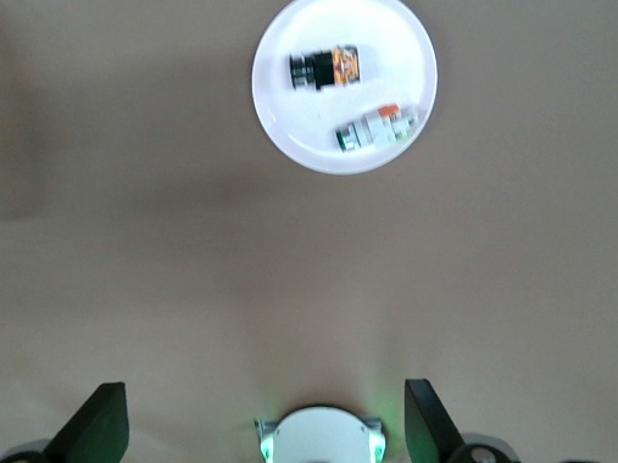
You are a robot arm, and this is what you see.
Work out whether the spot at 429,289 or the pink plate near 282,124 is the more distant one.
The spot at 429,289.
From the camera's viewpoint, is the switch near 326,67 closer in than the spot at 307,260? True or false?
True.
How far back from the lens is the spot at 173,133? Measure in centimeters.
~51.1 centimeters.
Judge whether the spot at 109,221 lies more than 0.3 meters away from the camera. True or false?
True.
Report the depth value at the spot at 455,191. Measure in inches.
~21.1 inches.
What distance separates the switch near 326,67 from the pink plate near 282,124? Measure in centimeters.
~7.9 centimeters.
